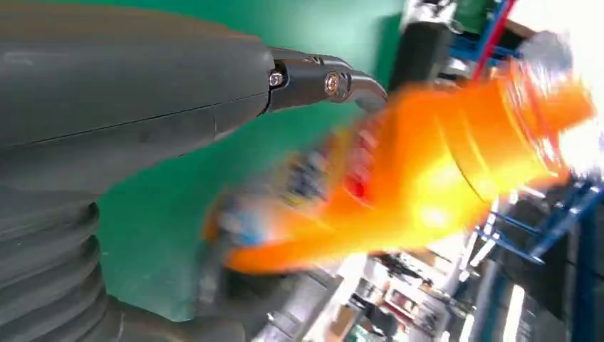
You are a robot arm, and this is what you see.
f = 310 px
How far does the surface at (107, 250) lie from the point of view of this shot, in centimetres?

Around 30.2 centimetres

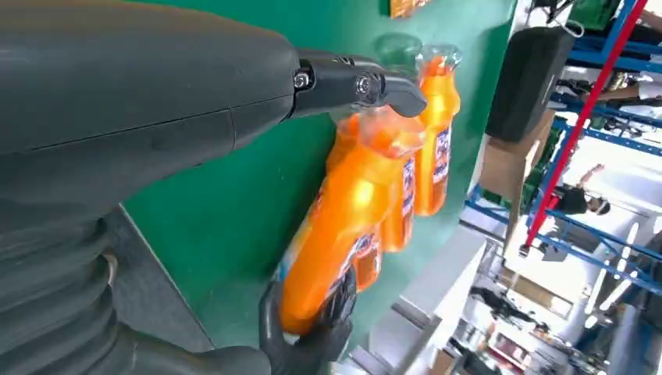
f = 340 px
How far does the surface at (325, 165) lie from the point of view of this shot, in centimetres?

Around 39.3 centimetres

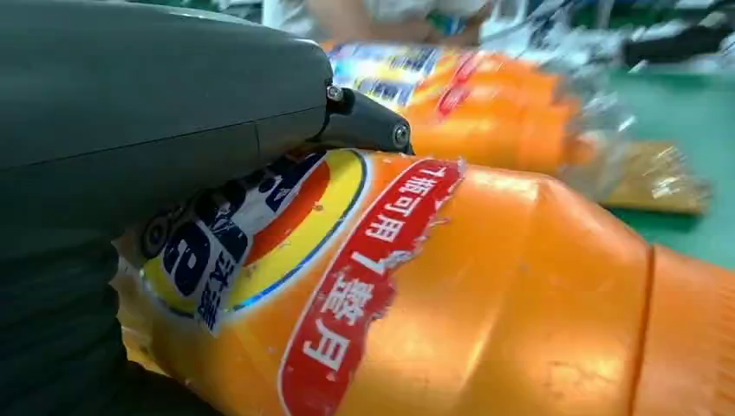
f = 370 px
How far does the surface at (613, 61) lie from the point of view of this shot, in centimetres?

Around 59.9 centimetres

